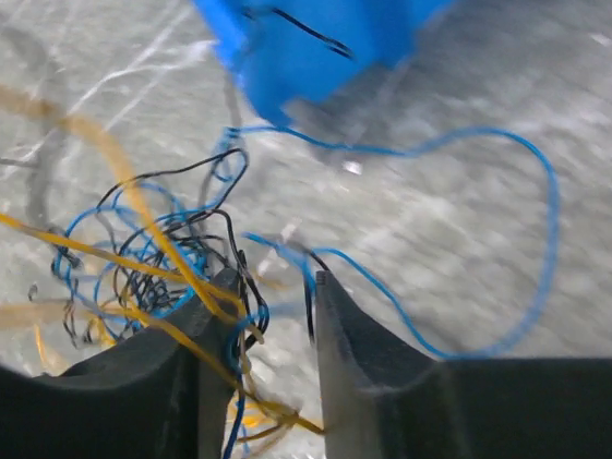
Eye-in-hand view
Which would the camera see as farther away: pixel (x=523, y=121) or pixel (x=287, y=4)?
pixel (x=523, y=121)
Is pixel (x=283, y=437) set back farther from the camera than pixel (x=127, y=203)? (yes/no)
no
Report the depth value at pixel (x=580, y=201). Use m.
0.204 m
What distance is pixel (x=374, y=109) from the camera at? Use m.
0.238 m
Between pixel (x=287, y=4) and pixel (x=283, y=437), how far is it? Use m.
0.195 m
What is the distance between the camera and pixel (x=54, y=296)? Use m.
0.294 m
